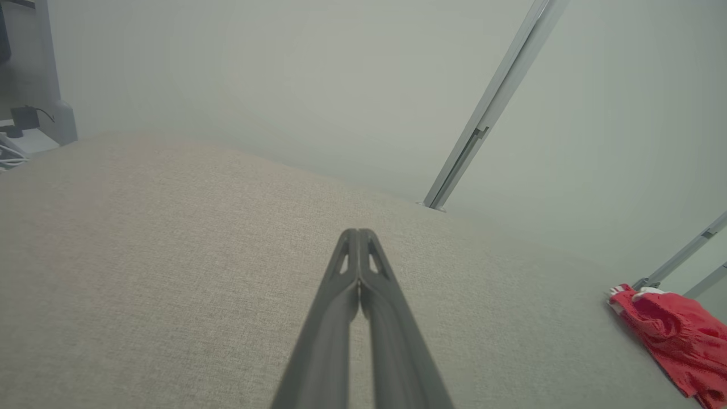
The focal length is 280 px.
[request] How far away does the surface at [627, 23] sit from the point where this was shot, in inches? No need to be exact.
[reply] About 24 in
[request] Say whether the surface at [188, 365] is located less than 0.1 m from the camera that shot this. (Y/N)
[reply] N
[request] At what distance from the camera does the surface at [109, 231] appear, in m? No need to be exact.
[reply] About 0.25 m
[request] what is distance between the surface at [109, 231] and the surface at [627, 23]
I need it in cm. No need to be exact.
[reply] About 102 cm
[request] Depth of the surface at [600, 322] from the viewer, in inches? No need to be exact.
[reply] About 15 in
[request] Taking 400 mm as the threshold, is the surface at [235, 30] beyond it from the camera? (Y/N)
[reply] Y
